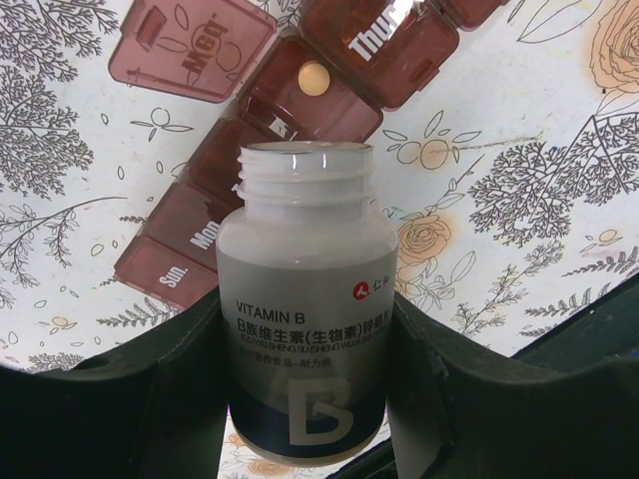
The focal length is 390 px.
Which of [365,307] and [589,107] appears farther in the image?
[589,107]

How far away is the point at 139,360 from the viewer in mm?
77

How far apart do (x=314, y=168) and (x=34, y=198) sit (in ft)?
0.426

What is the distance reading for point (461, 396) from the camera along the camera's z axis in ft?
0.199

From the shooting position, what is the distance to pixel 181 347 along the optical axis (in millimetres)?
86

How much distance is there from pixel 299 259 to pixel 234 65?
77mm

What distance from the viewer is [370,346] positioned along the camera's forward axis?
0.100 metres

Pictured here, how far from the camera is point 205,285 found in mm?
158

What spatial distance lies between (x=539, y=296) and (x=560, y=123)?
100 millimetres

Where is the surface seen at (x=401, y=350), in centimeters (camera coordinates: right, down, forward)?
(2.3, 2.8, 10.0)

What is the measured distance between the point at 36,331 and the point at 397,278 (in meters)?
0.190

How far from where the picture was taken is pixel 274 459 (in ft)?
0.349

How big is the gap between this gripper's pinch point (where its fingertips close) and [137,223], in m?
0.078

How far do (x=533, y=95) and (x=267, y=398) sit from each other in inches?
5.32

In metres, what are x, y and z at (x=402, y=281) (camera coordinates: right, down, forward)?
(0.045, 0.019, 0.195)

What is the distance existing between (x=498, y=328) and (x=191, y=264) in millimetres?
174

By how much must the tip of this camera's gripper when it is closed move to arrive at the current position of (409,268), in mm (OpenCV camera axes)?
(49, -6, 40)

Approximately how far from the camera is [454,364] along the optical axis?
7.2 centimetres

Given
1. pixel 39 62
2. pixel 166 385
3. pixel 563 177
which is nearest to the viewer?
pixel 166 385

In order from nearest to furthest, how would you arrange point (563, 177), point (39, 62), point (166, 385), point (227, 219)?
point (166, 385) → point (227, 219) → point (39, 62) → point (563, 177)

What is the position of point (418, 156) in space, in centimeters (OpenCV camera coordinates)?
(4.2, -3.4, 15.1)

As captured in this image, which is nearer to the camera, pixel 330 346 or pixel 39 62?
pixel 330 346

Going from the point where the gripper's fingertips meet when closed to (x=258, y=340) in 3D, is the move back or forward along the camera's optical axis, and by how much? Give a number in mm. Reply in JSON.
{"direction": "back", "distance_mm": 53}

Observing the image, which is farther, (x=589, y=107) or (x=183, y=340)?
(x=589, y=107)

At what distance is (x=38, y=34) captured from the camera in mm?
118

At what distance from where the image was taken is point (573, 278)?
200 millimetres

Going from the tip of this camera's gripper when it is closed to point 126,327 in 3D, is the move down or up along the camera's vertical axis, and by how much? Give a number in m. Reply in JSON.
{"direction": "down", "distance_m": 0.027}
